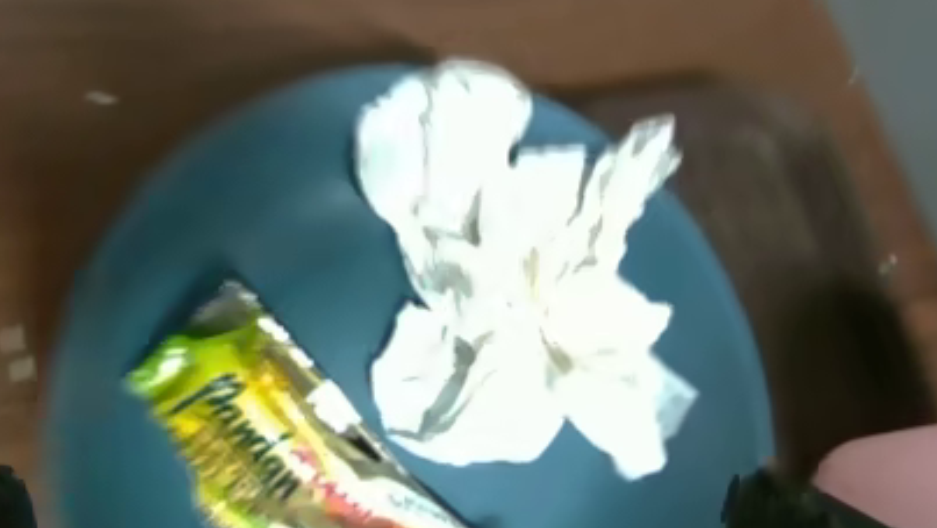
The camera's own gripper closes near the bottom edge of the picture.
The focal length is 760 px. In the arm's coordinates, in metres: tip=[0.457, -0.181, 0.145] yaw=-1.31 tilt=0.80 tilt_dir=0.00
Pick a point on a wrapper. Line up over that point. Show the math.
Wrapper: pixel (317, 508)
Spot straight below the gripper: (258, 493)
Gap right in the picture ≈ 0.018 m
Gap up in the picture ≈ -0.004 m
Picture right, in the arm's axes = (cos(yaw), sin(yaw)) = (cos(-1.31), sin(-1.31)) = (0.258, -0.966)
Picture up, in the arm's axes = (-sin(yaw), cos(yaw)) = (0.966, 0.258)
Move = gap right × picture right + gap up × picture up = 0.018 × (0.258, -0.966) + (-0.004) × (0.966, 0.258) = (0.001, -0.018) m
New position = tip + move = (0.457, -0.181) + (0.001, -0.018) = (0.458, -0.199) m
Length of the move = √(0.001² + (-0.018)²) = 0.018 m
Already lined up (within 0.02 m)? 0.018 < 0.02, so yes
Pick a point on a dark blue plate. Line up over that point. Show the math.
Dark blue plate: pixel (249, 208)
Spot straight below the gripper: (258, 493)
Gap right in the picture ≈ -0.007 m
Gap up in the picture ≈ 0.083 m
Picture right, in the arm's axes = (cos(yaw), sin(yaw)) = (cos(-1.31), sin(-1.31)) = (0.258, -0.966)
Picture up, in the arm's axes = (-sin(yaw), cos(yaw)) = (0.966, 0.258)
Move = gap right × picture right + gap up × picture up = -0.007 × (0.258, -0.966) + 0.083 × (0.966, 0.258) = (0.078, 0.028) m
New position = tip + move = (0.457, -0.181) + (0.078, 0.028) = (0.535, -0.153) m
Length of the move = √(0.078² + 0.028²) = 0.083 m
Already lined up (within 0.02 m)? 0.083 ≥ 0.02, so no
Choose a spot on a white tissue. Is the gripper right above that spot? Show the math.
White tissue: pixel (515, 357)
Spot straight below the gripper: (258, 493)
Gap right in the picture ≈ 0.076 m
Gap up in the picture ≈ 0.041 m
Picture right, in the arm's axes = (cos(yaw), sin(yaw)) = (cos(-1.31), sin(-1.31)) = (0.258, -0.966)
Picture up, in the arm's axes = (-sin(yaw), cos(yaw)) = (0.966, 0.258)
Move = gap right × picture right + gap up × picture up = 0.076 × (0.258, -0.966) + 0.041 × (0.966, 0.258) = (0.059, -0.063) m
New position = tip + move = (0.457, -0.181) + (0.059, -0.063) = (0.516, -0.244) m
Length of the move = √(0.059² + (-0.063)²) = 0.086 m
Lined up (within 0.02 m)? 0.086 ≥ 0.02, so no
